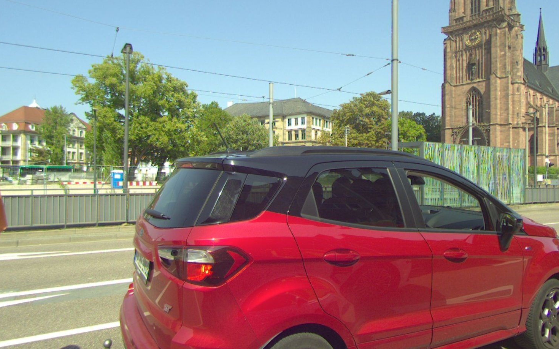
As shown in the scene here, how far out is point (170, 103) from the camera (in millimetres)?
68005

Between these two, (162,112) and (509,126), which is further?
(509,126)

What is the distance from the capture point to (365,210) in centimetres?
283

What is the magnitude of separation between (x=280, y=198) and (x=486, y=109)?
86.3m

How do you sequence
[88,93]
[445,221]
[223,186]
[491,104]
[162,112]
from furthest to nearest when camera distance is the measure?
1. [491,104]
2. [162,112]
3. [88,93]
4. [445,221]
5. [223,186]

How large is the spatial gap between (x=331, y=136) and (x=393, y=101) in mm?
64452

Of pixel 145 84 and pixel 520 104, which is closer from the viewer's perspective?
pixel 145 84

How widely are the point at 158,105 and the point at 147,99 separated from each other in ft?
7.96

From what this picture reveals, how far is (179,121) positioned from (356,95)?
37513mm

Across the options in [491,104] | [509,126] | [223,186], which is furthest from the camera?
[509,126]

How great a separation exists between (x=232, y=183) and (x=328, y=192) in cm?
163

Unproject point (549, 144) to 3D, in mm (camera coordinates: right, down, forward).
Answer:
(55145, -5964, 77155)

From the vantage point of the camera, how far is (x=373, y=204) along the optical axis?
2810 millimetres

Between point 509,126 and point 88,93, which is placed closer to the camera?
point 88,93

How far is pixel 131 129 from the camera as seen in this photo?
5662cm

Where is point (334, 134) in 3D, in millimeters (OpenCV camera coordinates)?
(11240, -8046, 77592)

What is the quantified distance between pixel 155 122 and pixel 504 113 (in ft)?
215

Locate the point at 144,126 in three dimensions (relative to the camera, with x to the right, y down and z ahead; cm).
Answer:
(-2051, -699, 5661)

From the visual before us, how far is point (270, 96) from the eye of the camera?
77.9 ft

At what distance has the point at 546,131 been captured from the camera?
77.6 m

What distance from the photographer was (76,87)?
2139 inches

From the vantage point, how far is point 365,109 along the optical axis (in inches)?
3019

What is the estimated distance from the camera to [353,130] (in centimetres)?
7726
